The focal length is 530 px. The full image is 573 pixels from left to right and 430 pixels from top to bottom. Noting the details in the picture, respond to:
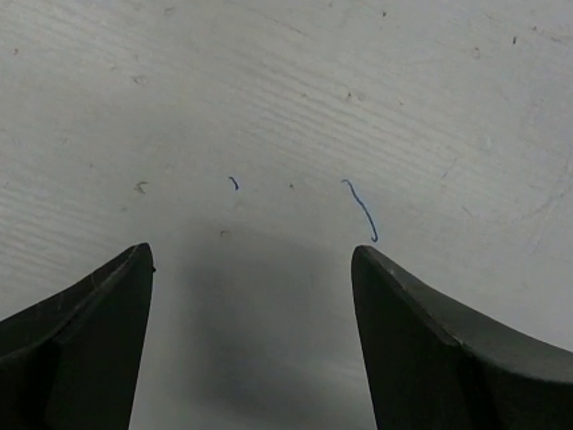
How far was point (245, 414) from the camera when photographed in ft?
0.600

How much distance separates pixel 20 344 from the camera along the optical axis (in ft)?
0.254

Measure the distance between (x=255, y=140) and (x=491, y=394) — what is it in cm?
12.6

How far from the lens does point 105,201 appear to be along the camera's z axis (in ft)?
0.571

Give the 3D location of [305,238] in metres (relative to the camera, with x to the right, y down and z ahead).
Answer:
(0.006, 0.008, 0.181)

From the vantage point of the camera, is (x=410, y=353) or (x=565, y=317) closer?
(x=410, y=353)

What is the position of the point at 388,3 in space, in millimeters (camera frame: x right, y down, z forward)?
(35, -72, 178)

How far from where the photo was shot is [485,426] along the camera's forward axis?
0.067 m

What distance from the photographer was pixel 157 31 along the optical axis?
0.172 meters

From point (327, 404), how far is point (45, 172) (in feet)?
0.411

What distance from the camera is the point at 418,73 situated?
18.0 centimetres

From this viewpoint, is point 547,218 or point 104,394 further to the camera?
point 547,218

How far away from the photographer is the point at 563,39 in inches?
7.23

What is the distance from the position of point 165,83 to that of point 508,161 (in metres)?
0.121

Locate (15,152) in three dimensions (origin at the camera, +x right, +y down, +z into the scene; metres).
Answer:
(-0.092, -0.021, 0.171)

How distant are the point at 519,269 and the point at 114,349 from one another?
5.57 inches

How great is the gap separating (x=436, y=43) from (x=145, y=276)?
0.124m

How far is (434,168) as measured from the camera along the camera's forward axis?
183mm

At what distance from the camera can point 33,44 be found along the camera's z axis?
169 mm

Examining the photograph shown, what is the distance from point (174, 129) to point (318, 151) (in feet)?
0.162

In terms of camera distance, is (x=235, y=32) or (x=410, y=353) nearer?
(x=410, y=353)
